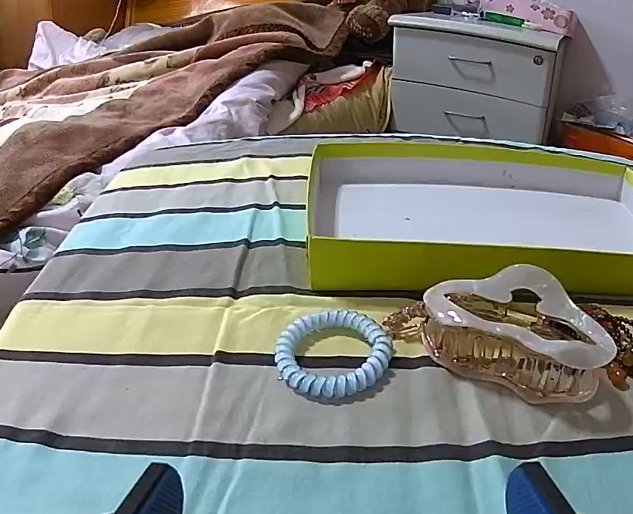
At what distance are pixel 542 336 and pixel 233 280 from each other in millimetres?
170

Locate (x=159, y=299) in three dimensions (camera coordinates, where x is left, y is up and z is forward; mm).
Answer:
(91, -23, 263)

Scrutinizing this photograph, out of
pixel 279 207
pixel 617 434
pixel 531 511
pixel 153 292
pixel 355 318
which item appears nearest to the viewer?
pixel 531 511

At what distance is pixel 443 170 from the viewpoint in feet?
1.225

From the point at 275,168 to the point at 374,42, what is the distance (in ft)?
3.009

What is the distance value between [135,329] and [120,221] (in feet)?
0.461

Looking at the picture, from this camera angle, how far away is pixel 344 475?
0.168 meters

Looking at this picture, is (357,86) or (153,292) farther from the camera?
(357,86)

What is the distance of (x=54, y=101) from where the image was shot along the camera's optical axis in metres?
1.127

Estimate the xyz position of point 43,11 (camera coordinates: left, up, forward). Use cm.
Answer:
(120.8, 115.5, 166.6)

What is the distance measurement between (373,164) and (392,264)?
0.146 metres

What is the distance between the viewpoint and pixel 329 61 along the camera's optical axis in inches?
43.99

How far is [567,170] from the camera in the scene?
367mm

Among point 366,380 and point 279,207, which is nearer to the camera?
point 366,380

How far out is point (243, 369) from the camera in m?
0.216

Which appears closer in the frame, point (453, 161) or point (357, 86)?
point (453, 161)

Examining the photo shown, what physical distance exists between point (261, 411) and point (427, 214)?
0.640 feet

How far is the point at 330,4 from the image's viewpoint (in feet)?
4.032

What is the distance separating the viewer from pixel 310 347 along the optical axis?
0.749 feet

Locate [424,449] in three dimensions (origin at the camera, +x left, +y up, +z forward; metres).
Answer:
(-0.044, -0.077, 0.176)

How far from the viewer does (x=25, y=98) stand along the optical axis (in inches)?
50.77

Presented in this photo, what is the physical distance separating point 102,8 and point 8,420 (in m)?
2.259

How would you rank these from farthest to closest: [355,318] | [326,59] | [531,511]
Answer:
[326,59] → [355,318] → [531,511]
